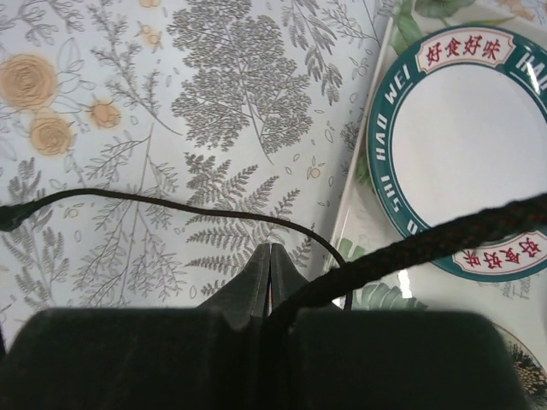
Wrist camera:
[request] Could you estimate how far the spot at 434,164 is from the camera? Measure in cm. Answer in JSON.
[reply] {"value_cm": 27}
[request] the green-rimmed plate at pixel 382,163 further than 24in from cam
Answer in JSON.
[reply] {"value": false}
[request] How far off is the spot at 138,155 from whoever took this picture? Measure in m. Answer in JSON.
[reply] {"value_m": 0.24}
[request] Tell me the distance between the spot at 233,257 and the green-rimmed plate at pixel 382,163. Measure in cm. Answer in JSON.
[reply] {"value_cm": 13}
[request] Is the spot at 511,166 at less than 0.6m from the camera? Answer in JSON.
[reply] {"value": true}
